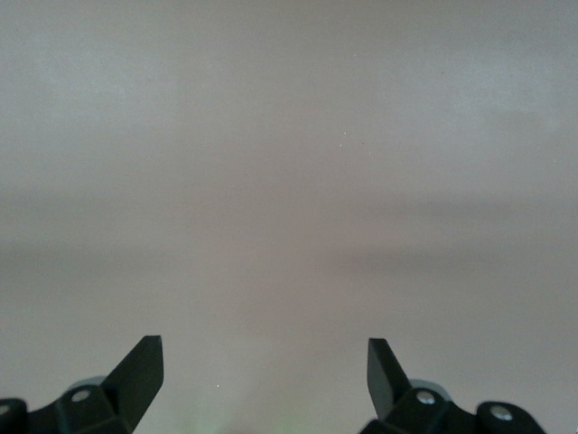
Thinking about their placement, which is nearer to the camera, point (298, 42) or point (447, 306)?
point (298, 42)

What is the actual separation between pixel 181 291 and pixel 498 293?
1.752 ft

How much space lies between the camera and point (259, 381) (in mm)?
625

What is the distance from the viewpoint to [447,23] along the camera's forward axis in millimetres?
489

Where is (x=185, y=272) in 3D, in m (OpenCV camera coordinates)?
(-0.173, 0.089, 0.571)

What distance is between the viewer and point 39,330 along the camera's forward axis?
589 mm

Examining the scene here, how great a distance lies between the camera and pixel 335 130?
1.713ft

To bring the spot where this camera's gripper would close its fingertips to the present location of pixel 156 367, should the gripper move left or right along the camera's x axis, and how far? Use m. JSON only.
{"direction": "left", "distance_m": 0.046}

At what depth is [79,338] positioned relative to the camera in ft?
1.95

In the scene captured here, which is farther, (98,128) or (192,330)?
(192,330)

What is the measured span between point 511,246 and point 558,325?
0.582 ft

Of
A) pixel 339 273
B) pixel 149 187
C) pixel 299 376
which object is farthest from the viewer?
pixel 299 376

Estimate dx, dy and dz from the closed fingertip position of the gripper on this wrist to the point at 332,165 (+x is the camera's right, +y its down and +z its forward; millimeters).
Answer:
(74, -141, 371)

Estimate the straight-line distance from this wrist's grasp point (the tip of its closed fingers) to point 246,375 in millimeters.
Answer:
513

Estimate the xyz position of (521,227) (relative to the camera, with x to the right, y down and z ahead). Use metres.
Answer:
(0.373, 0.015, 0.561)

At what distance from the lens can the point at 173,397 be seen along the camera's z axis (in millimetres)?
630

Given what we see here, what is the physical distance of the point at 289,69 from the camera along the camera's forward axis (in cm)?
50.0

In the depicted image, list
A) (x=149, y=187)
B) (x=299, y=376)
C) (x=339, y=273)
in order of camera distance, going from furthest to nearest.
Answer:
(x=299, y=376) > (x=339, y=273) > (x=149, y=187)

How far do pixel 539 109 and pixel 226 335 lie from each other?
61.2 cm

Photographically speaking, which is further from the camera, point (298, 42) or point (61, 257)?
point (61, 257)

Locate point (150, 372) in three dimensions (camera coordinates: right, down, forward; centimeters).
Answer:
(-5.6, 6.1, 13.8)

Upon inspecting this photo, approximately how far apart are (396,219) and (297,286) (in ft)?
0.63

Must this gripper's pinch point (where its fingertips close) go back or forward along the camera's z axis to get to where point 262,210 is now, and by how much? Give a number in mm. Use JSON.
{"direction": "forward", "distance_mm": 385}

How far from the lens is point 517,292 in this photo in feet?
1.93

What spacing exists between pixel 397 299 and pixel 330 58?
397 mm

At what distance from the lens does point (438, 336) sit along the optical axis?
0.61 metres

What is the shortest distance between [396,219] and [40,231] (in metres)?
0.57
